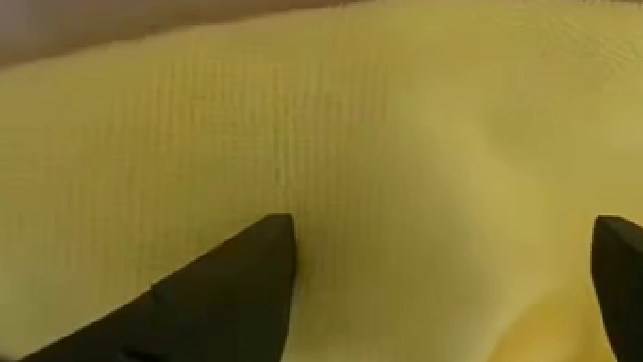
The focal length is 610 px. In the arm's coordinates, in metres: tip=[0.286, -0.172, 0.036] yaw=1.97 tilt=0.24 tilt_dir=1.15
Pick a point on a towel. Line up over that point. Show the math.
Towel: at (408, 206)
Spot straight below the gripper: (441, 209)
Gap right in the image ≈ -0.006 m
Gap up in the image ≈ 0.000 m
Image right, in the arm's axes = (cos(yaw), sin(yaw)) = (cos(1.97), sin(1.97)) = (-0.389, 0.921)
Image up, in the arm's axes = (-sin(yaw), cos(yaw)) = (-0.921, -0.389)
Move = gap right × image right + gap up × image up = -0.006 × (-0.389, 0.921) + 0.000 × (-0.921, -0.389) = (0.002, -0.006) m
Goal = tip + move = (0.286, -0.172) + (0.002, -0.006) = (0.288, -0.178) m
Distance to move = √(0.002² + (-0.006)²) = 0.006 m
Lined up already (within 0.02 m)? 0.006 < 0.02, so yes
